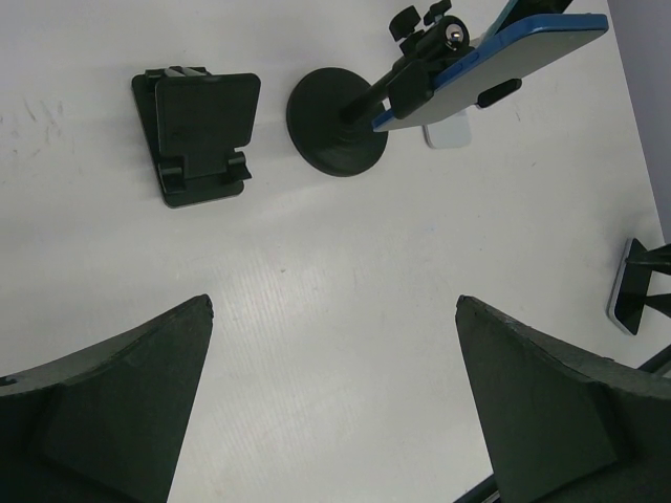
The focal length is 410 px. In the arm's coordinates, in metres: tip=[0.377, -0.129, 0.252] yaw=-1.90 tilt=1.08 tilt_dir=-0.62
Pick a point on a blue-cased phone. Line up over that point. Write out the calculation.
Blue-cased phone: pixel (493, 58)
Where the gripper would land: (209, 308)
Gap right in the picture ≈ 0.092 m
Gap up in the picture ≈ 0.126 m
Picture right, in the arm's axes = (cos(yaw), sin(yaw)) = (cos(-1.90), sin(-1.90)) = (-0.323, -0.946)
Picture up, in the arm's axes = (-sin(yaw), cos(yaw)) = (0.946, -0.323)
Move = gap right · picture right + gap up · picture up = 0.092 · (-0.323, -0.946) + 0.126 · (0.946, -0.323) = (0.089, -0.128) m
New position = tip + move = (0.377, -0.129) + (0.089, -0.128) = (0.466, -0.257) m
Length of the move = √(0.089² + (-0.128)²) = 0.156 m
Already lined up (within 0.02 m)? 0.156 ≥ 0.02, so no
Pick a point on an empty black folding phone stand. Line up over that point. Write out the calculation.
Empty black folding phone stand: pixel (197, 134)
Where the gripper would land: (209, 308)
Gap right in the picture ≈ -0.027 m
Gap up in the picture ≈ 0.122 m
Picture right, in the arm's axes = (cos(yaw), sin(yaw)) = (cos(-1.90), sin(-1.90)) = (-0.323, -0.946)
Picture up, in the arm's axes = (-sin(yaw), cos(yaw)) = (0.946, -0.323)
Move = gap right · picture right + gap up · picture up = -0.027 · (-0.323, -0.946) + 0.122 · (0.946, -0.323) = (0.124, -0.014) m
New position = tip + move = (0.377, -0.129) + (0.124, -0.014) = (0.501, -0.143) m
Length of the move = √(0.124² + (-0.014)²) = 0.125 m
Already lined up (within 0.02 m)? 0.125 ≥ 0.02, so no
